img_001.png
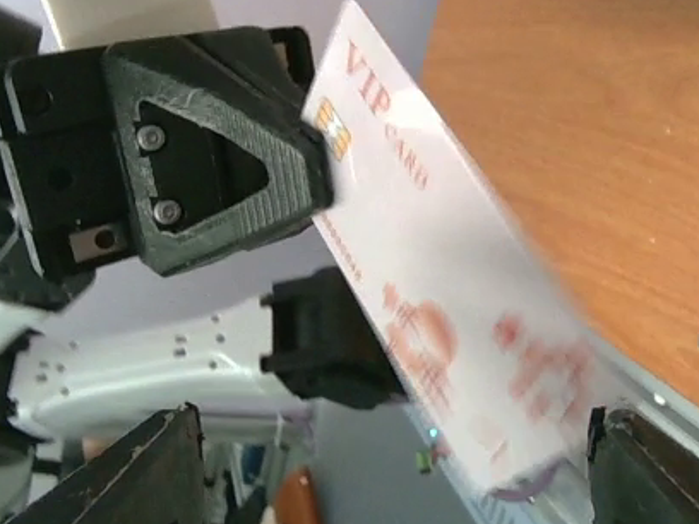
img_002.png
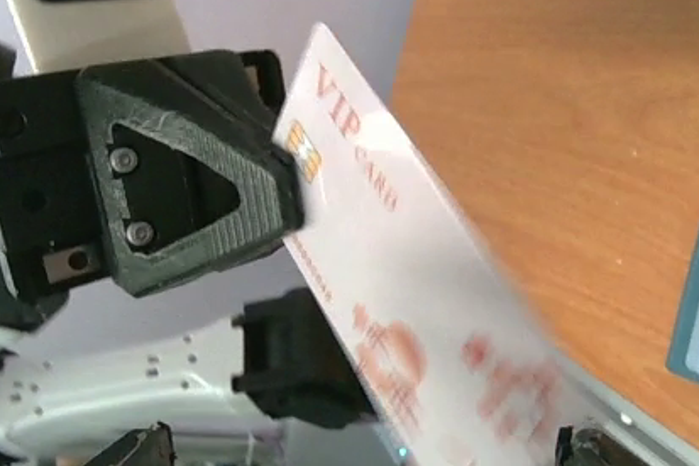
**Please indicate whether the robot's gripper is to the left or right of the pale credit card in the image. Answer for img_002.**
left

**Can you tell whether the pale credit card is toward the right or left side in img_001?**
right

